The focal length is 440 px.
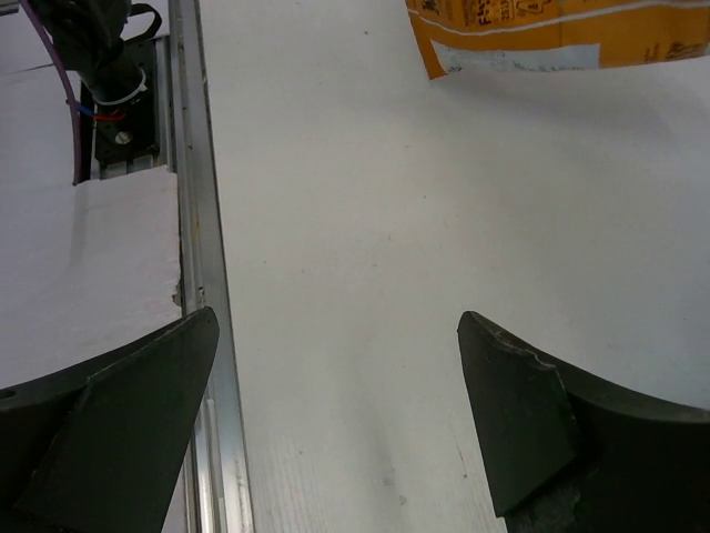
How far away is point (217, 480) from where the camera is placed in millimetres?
321

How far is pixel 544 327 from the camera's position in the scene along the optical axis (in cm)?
35.6

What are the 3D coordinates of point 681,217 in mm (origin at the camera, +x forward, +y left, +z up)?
(393, -299, 51)

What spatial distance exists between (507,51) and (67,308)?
18.93 inches

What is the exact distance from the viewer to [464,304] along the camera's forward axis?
0.37 metres

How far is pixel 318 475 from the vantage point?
31.7cm

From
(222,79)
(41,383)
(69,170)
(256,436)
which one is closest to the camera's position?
(41,383)

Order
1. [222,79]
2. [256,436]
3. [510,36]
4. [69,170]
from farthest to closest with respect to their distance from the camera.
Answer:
[222,79]
[69,170]
[510,36]
[256,436]

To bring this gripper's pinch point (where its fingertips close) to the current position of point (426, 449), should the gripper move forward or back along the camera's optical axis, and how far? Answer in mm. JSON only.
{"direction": "forward", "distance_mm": 170}

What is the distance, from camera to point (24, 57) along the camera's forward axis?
0.59 metres

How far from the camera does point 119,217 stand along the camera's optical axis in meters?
0.45

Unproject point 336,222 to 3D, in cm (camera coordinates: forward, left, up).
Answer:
(42.0, 1.8, 4.9)

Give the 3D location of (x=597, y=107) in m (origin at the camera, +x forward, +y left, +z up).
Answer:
(0.462, -0.260, 0.178)

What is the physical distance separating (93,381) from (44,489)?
2.1 cm

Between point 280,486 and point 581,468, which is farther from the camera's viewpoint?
point 280,486

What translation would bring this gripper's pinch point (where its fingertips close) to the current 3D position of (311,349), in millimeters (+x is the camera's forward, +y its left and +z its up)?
(213, 31, -47)

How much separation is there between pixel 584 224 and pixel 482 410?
0.34 metres

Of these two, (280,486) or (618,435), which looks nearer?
(618,435)

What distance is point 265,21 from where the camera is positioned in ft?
1.90

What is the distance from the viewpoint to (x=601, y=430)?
6.5 cm

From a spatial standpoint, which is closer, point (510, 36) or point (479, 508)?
point (479, 508)

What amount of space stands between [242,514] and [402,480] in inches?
4.61

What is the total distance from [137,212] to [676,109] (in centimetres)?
57.4

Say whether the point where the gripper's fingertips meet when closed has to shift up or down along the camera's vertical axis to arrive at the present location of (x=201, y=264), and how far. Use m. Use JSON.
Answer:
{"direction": "up", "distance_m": 0.024}

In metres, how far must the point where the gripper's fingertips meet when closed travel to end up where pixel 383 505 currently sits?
0.22

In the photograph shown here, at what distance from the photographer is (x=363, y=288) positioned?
0.39 metres

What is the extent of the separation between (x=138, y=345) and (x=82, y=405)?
1.22 inches
